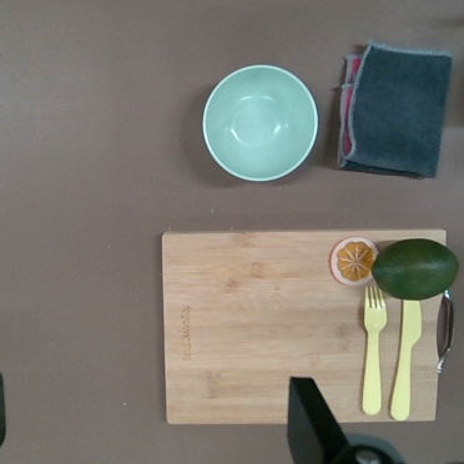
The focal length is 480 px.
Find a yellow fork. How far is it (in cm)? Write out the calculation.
Pixel: (374, 317)
Edges: (373, 413), (375, 287)
Size in pixels = √((375 - 373)² + (413 - 287)²) = 126 px
Real size ≈ 15.7 cm
Depth = focal length · real size / size in pixels = 480 · 15.7 / 126 = 59.8 cm
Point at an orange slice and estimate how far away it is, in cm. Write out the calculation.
Pixel: (352, 257)
Edges: (346, 285), (358, 237)
Size in pixels = √((358 - 346)² + (285 - 237)²) = 49 px
Real size ≈ 5.7 cm
Depth = focal length · real size / size in pixels = 480 · 5.7 / 49 = 55.8 cm
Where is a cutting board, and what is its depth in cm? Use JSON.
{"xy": [258, 316], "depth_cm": 57.4}
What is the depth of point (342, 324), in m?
0.571
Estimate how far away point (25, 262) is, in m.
0.587
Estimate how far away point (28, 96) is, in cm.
56.3
